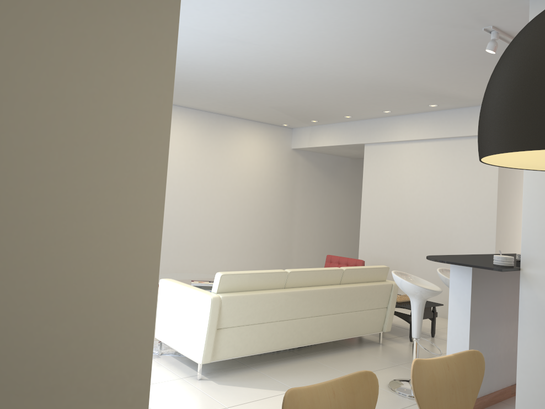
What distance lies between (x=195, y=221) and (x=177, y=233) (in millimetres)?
407

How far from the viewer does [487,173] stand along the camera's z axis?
7.08 m

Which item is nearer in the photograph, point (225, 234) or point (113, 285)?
point (113, 285)

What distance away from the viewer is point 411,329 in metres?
6.03

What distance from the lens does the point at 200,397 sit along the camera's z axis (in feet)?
12.9

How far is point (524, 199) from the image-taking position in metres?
3.50

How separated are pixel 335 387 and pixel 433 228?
6231 mm

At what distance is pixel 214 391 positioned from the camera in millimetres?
4077

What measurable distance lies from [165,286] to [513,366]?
10.7ft

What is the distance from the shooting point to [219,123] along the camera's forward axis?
9172 mm

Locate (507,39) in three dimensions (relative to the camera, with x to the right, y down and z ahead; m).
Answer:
(2.15, -1.51, 4.39)

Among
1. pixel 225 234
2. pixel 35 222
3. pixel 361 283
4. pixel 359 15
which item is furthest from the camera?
pixel 225 234

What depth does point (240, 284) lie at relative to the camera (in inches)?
174

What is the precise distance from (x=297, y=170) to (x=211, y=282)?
4.46 m

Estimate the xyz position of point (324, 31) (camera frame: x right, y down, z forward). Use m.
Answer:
(0.48, -1.62, 4.49)

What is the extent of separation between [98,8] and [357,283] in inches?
165

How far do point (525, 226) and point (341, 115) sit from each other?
5.33m

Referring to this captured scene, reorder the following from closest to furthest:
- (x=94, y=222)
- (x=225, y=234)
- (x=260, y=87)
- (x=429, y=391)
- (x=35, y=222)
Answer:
(x=35, y=222)
(x=94, y=222)
(x=429, y=391)
(x=260, y=87)
(x=225, y=234)

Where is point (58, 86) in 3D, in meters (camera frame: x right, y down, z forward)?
(-0.83, -0.45, 1.86)

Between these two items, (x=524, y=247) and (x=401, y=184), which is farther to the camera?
(x=401, y=184)

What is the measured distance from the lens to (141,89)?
2.07 meters

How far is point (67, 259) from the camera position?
1917 millimetres

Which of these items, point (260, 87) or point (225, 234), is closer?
point (260, 87)
